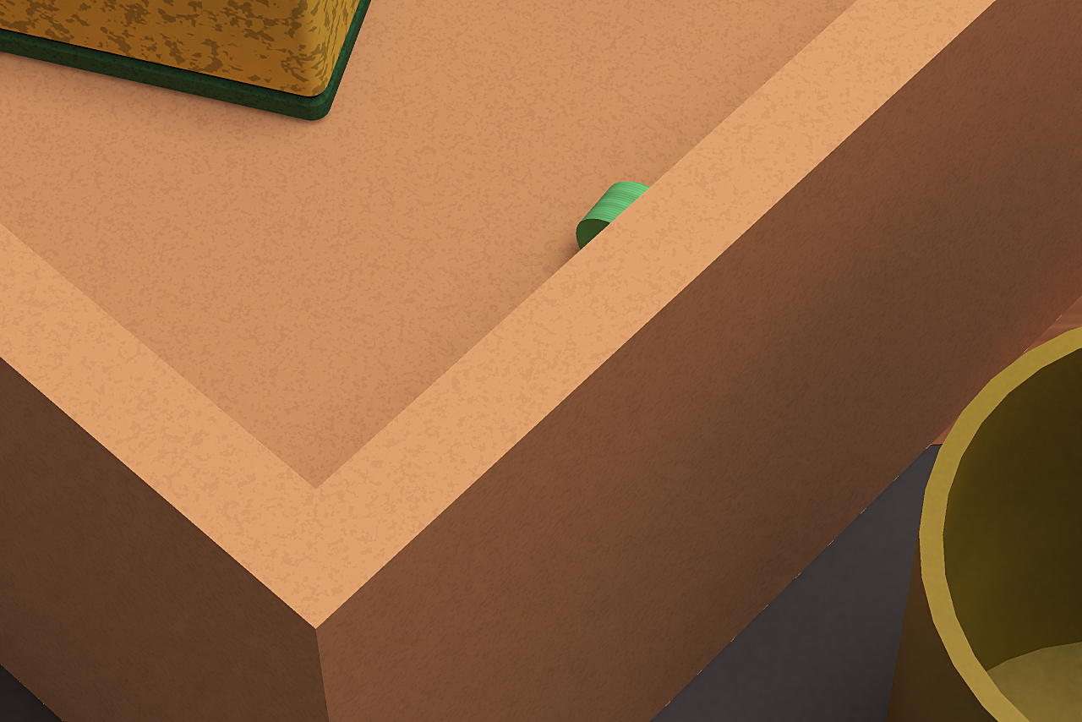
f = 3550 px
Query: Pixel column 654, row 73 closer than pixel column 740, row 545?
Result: no
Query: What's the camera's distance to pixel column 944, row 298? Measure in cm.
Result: ~52.8 cm
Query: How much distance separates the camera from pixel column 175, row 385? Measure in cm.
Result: ~43.7 cm
